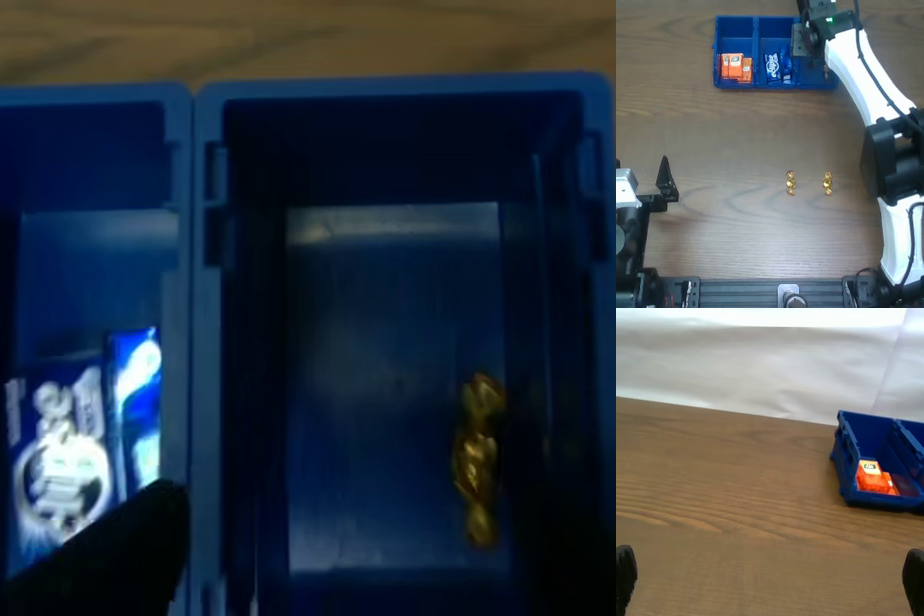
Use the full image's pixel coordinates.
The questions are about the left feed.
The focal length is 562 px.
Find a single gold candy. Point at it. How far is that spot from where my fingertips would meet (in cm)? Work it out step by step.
Where the fingertips would meet: pixel (363, 485), depth ≈ 9.9 cm
Single gold candy: pixel (476, 461), depth ≈ 18.8 cm
Forward = object depth - fingertip depth = 18.8 - 9.9 = 8.9 cm
Right of the fingertips ≈ 3.8 cm
Down from the fingertips ≈ 1.9 cm
Total distance = √(forward² + right² + down²) = √(8.9² + 3.8² + 1.9²) = 9.9 cm
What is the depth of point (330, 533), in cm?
20.4
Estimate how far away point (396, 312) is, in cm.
21.2
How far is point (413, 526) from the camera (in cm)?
20.3
